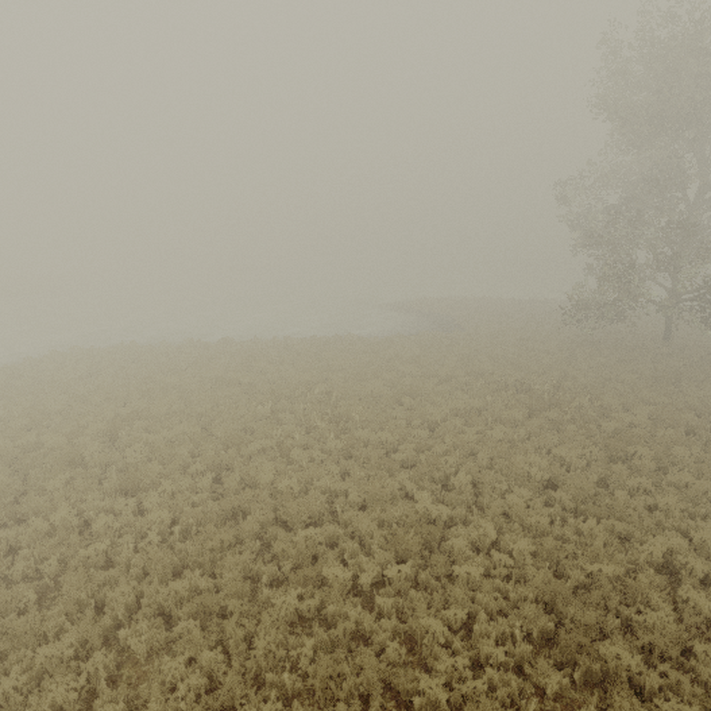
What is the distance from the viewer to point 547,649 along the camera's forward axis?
7087mm

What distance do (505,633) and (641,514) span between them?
5.27m

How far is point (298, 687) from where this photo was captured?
642cm

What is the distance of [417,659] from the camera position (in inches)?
274

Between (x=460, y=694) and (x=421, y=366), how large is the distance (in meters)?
16.3

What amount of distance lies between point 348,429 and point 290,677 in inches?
352

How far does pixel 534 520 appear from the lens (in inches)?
376

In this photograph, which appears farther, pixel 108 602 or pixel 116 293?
pixel 116 293

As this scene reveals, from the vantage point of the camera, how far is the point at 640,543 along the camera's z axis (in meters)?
9.43

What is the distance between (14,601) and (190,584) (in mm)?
2916

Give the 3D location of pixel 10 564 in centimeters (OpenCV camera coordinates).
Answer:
(-707, 430, 903)

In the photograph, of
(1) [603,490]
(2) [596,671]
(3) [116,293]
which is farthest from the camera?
(3) [116,293]

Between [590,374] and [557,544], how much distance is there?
1440 centimetres

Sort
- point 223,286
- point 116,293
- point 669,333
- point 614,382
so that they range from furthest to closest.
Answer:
point 223,286
point 116,293
point 669,333
point 614,382

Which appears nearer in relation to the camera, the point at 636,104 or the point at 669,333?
the point at 636,104

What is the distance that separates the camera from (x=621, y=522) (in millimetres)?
9860

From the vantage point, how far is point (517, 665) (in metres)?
6.82

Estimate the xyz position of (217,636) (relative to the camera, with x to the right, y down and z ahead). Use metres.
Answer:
(-2.35, 4.83, 7.43)

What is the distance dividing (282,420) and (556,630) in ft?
35.4

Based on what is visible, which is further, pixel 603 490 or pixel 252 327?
pixel 252 327

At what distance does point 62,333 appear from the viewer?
31.4m

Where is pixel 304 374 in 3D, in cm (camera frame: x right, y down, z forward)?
(-229, 87, 1956)

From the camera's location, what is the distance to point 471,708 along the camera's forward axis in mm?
5837
